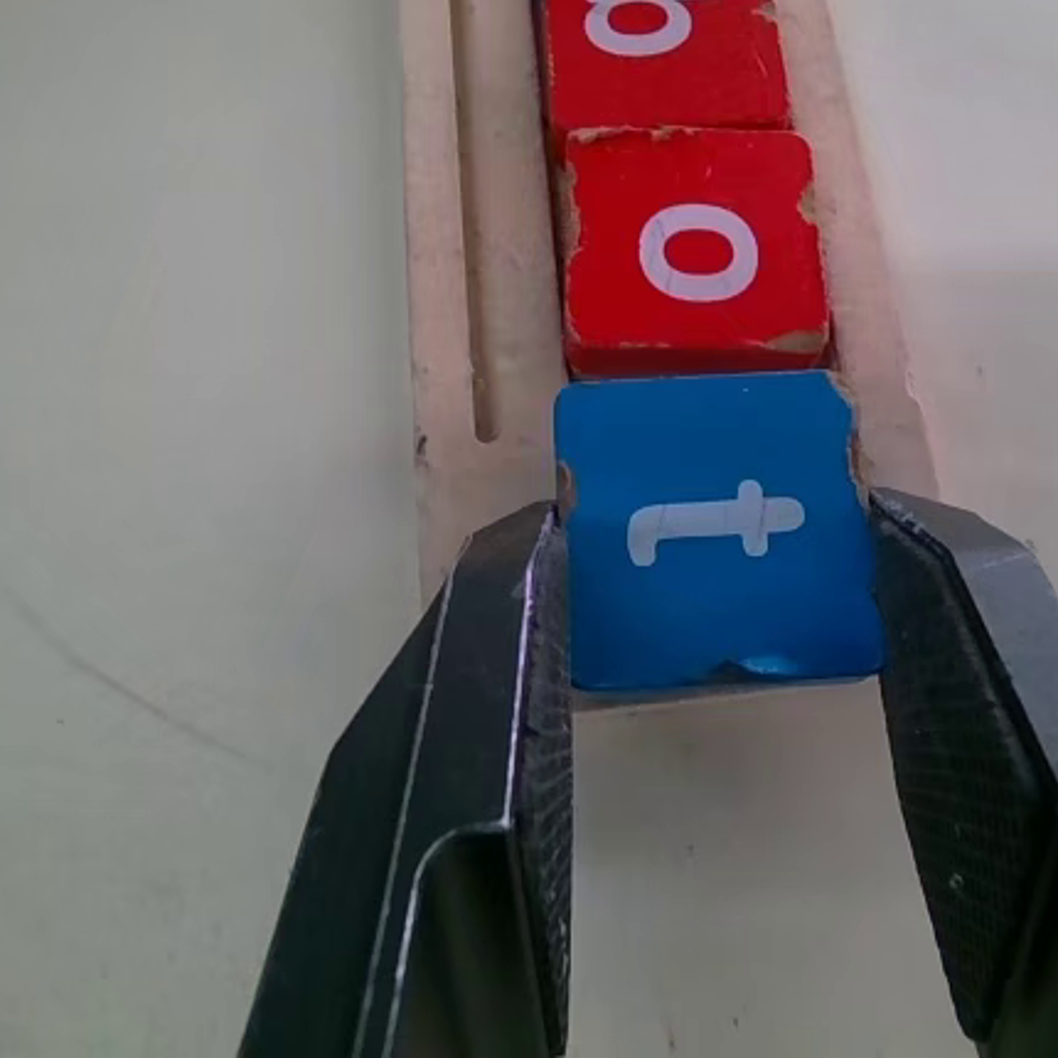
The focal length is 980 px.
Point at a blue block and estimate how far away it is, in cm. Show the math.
Position in the image: (707, 493)
Endpoints: (706, 376), (729, 683)
Span in the image = √((729 − 706)² + (683 − 376)²) = 308 px
True span ≈ 3.2 cm
Depth = focal length × true span ÷ span in the image = 980 × 3.2 ÷ 308 = 10.2 cm
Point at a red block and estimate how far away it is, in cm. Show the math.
Position in the image: (692, 239)
Endpoints: (569, 254), (818, 248)
Span in the image = √((818 − 569)² + (254 − 248)²) = 249 px
True span ≈ 2.9 cm
Depth = focal length × true span ÷ span in the image = 980 × 2.9 ÷ 249 = 11.4 cm
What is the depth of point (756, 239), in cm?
11.5
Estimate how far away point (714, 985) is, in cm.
8.7
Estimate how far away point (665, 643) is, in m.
0.095
